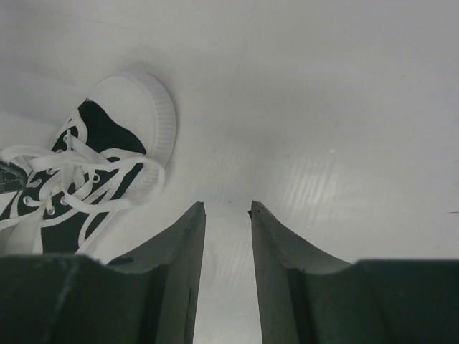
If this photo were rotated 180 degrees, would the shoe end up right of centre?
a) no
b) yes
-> b
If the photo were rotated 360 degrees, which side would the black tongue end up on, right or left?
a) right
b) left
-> b
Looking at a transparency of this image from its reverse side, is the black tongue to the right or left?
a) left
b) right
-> b
